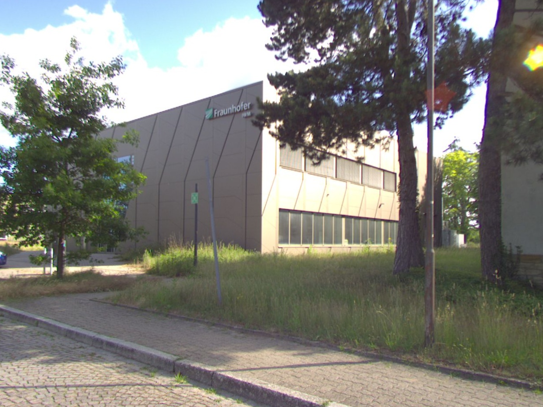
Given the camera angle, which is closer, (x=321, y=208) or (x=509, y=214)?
(x=509, y=214)

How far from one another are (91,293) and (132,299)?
8.04 feet

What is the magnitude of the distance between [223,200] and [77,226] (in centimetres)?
1238

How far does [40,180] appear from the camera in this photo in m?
11.5

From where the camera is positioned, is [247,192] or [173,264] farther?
[247,192]

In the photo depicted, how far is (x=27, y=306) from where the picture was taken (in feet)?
29.8

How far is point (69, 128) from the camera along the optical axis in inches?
510

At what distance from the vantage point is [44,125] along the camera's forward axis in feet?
40.0

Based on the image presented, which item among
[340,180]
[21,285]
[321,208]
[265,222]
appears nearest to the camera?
[21,285]

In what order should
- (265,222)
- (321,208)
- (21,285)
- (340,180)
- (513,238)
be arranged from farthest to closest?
(340,180), (321,208), (265,222), (513,238), (21,285)

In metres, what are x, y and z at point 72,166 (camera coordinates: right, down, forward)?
(-5.95, -1.07, 12.89)

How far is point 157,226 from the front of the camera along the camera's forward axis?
2990 centimetres

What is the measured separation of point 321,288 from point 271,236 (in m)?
15.2

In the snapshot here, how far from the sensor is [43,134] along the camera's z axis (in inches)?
462

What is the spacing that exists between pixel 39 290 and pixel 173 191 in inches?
745

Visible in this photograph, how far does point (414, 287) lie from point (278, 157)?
50.6 ft

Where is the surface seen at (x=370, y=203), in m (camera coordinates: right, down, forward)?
(7.62, 0.03, 34.23)

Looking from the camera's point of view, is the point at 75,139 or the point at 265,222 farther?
the point at 265,222

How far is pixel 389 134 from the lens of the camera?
387 inches

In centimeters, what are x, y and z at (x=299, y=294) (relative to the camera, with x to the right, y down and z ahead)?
(56, 177, 868)

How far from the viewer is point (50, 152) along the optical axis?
38.3ft

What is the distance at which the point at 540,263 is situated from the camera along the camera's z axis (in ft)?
51.6

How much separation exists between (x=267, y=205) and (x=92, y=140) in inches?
453
